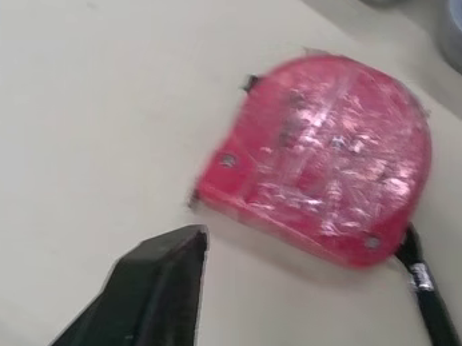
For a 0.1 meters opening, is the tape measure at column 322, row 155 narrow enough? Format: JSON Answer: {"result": true}
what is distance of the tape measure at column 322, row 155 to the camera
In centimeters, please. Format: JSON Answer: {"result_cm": 14.4}
